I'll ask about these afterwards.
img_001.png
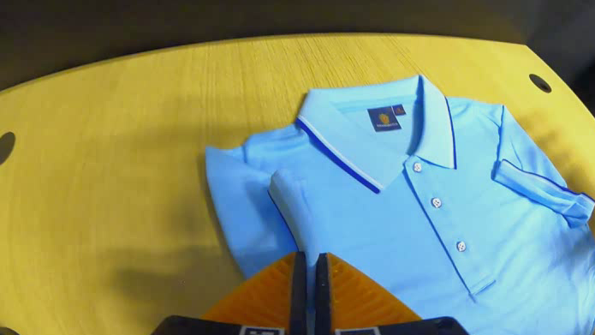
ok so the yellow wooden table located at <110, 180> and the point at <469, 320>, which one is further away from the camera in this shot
The yellow wooden table located at <110, 180>.

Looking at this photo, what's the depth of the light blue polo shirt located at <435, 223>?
About 206 millimeters.

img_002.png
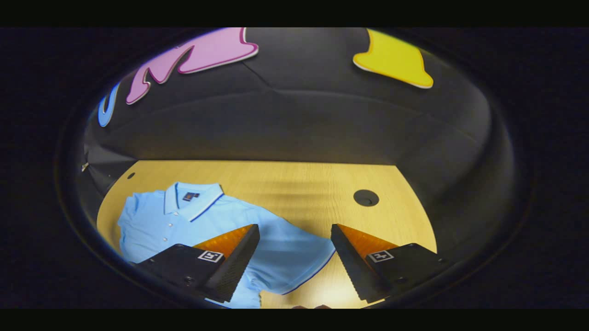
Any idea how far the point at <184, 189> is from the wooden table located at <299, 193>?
About 293 millimeters.

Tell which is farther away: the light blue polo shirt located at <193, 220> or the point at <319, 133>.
The point at <319, 133>.

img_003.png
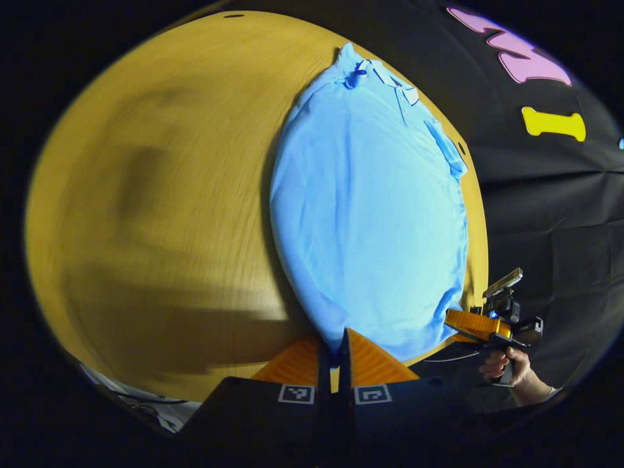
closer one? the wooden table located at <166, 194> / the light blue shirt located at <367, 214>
The wooden table.

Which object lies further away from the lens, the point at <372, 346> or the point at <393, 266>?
The point at <393, 266>.

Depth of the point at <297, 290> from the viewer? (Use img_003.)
About 124 millimeters.

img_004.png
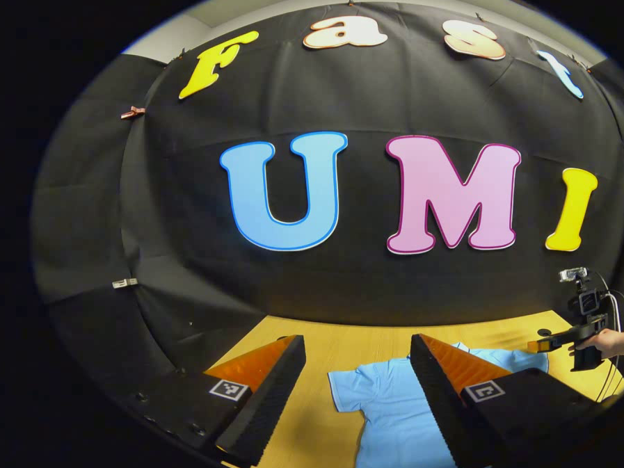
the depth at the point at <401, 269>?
About 540 millimeters.

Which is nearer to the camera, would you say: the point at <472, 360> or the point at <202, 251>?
The point at <472, 360>.

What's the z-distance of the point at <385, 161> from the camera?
About 465 millimeters.

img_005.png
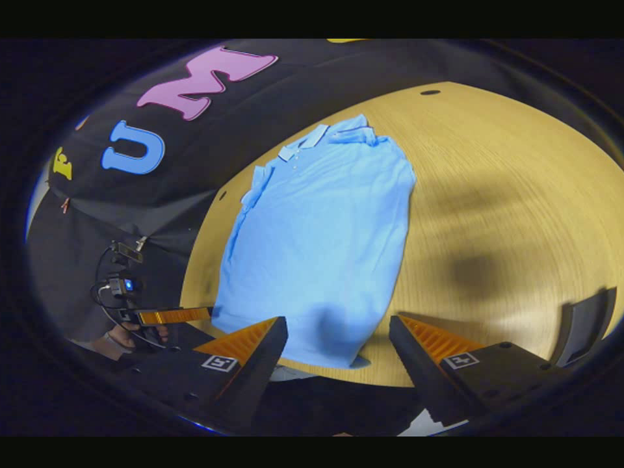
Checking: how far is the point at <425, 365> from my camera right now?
About 63 millimeters.

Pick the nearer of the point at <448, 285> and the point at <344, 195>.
The point at <448, 285>.

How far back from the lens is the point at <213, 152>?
About 631 millimeters.

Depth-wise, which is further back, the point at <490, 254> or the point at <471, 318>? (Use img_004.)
The point at <471, 318>.

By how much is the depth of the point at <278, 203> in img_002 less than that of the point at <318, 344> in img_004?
348 millimeters.

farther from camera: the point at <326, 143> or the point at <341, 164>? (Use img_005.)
The point at <326, 143>.

